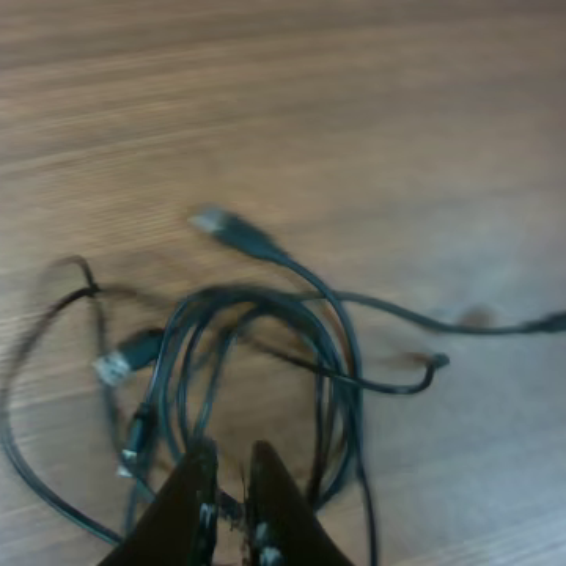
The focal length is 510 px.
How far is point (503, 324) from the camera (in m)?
0.280
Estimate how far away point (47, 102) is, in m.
0.237
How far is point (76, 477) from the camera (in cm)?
23.3
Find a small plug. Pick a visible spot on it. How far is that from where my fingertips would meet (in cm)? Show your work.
Where the fingertips would meet: at (234, 465), depth ≈ 9.5 cm
Small plug: at (137, 351), depth ≈ 24.0 cm
Forward = object depth − fingertip depth = 24.0 − 9.5 = 14.5 cm
Right of the fingertips ≈ -4.7 cm
Down from the fingertips ≈ -0.2 cm
Straight-line distance = √(forward² + right² + down²) = √(14.5² + (-4.7)² + (-0.2)²) = 15.2 cm
